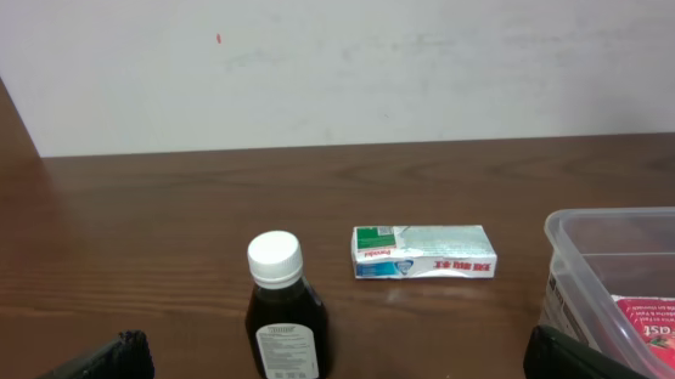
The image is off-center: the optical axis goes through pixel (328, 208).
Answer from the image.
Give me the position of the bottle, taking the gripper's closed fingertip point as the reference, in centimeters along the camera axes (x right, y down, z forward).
-2.4, 3.1, 13.7

